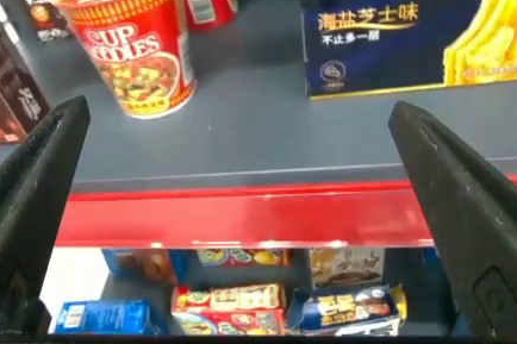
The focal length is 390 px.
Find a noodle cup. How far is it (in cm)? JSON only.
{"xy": [130, 29], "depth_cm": 25.8}
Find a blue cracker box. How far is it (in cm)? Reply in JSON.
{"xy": [447, 17], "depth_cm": 23.7}
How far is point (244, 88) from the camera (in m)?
0.321
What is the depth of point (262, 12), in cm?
42.2
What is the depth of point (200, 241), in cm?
26.1
